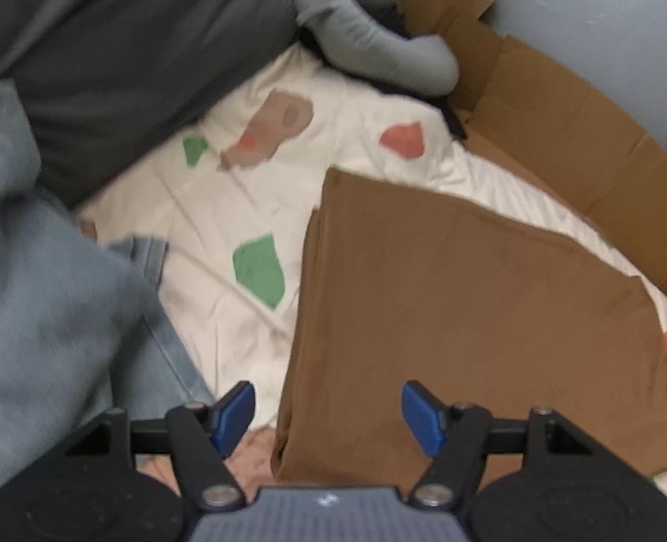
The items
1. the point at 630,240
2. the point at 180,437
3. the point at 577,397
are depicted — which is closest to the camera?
the point at 180,437

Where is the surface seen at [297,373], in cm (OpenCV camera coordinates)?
(-3.3, 9.3, 32.8)

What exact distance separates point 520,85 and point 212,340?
65.1 centimetres

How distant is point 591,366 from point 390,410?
288mm

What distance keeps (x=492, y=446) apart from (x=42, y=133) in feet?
1.612

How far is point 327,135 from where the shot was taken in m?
0.464

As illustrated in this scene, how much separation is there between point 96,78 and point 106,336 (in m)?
0.296

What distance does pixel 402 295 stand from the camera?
1.287ft

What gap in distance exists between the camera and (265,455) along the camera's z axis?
0.282 m

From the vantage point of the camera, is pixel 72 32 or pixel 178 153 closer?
pixel 72 32

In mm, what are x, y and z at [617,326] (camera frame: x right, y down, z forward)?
(422, 77, 423)

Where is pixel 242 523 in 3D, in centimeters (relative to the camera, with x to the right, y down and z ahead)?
(-1.5, 4.2, 5.0)

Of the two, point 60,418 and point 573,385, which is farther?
point 573,385

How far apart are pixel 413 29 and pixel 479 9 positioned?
5.50 inches

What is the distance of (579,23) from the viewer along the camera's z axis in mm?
436

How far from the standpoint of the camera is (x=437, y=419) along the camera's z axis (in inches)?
3.92

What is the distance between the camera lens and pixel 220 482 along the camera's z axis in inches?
2.43

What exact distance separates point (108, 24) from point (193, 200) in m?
0.250

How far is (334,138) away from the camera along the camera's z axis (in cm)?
46.4

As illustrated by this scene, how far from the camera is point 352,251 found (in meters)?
0.402

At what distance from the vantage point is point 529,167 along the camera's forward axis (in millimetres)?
641

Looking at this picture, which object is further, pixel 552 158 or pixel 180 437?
pixel 552 158

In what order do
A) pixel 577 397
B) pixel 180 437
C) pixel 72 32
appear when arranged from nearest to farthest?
pixel 180 437, pixel 72 32, pixel 577 397
